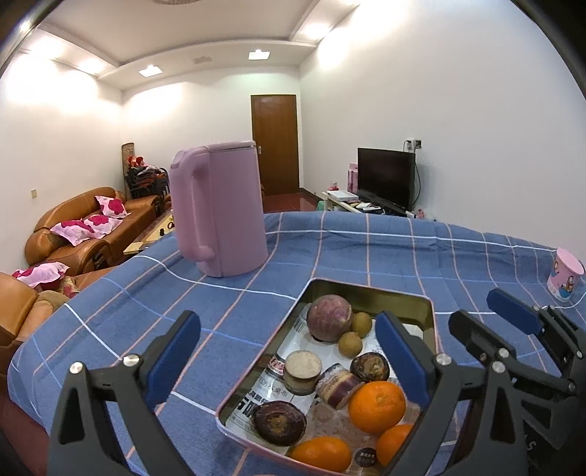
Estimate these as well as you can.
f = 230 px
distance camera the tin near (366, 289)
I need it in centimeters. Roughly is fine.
24 centimeters
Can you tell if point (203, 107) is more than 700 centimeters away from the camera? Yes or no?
no
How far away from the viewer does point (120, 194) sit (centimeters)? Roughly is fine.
279 centimeters
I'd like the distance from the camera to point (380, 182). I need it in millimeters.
1733 millimeters
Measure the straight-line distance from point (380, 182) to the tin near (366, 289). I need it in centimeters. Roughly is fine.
176 centimeters
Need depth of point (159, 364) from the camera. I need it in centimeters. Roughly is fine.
6 centimeters
